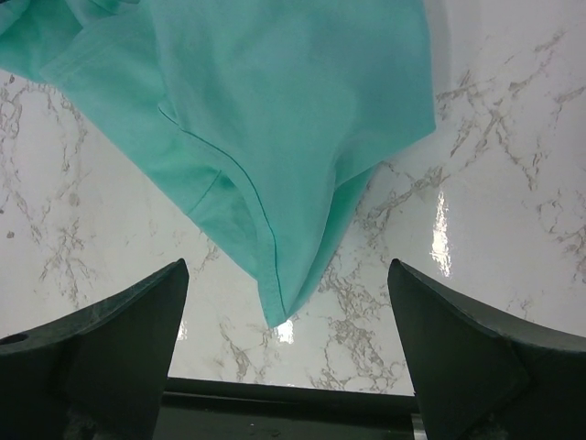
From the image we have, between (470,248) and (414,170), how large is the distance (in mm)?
64

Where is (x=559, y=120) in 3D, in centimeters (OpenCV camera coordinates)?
(16.4, -6.1, 21.6)

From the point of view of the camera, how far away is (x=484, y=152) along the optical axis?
0.230 meters

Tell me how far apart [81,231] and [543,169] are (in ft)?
1.218

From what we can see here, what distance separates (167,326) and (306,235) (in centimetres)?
12.8

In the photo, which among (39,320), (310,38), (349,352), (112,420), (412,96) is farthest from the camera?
(39,320)

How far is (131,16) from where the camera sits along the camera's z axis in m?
0.239

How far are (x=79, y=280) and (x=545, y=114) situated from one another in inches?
15.70

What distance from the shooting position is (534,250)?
0.752 ft

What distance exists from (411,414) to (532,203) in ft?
0.572

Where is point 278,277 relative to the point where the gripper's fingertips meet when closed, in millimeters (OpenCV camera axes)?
(-7, 21, 116)

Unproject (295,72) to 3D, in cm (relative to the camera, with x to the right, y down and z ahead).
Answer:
(0.2, -8.4, 20.4)

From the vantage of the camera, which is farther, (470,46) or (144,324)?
(470,46)

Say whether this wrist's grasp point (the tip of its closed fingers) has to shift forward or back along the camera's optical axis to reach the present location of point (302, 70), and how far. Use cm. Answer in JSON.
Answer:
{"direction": "forward", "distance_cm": 5.4}

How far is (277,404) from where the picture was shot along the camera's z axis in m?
0.298

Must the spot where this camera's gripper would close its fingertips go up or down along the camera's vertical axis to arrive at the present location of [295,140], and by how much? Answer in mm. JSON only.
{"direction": "up", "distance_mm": 69}

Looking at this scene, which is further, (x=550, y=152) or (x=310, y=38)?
(x=550, y=152)

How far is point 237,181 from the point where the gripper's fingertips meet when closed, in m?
0.113

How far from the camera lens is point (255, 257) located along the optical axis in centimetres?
27.9

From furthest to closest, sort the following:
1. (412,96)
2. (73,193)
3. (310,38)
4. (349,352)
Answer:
(73,193), (349,352), (412,96), (310,38)

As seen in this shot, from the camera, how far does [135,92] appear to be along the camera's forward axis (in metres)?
0.245

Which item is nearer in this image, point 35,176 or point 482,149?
point 482,149

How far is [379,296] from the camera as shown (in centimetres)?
26.1

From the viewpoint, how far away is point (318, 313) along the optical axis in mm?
277

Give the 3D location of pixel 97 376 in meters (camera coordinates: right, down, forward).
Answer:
(-0.045, 0.036, 0.081)

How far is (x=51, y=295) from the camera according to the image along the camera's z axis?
35.2 cm

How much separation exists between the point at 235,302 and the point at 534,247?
21.9 cm
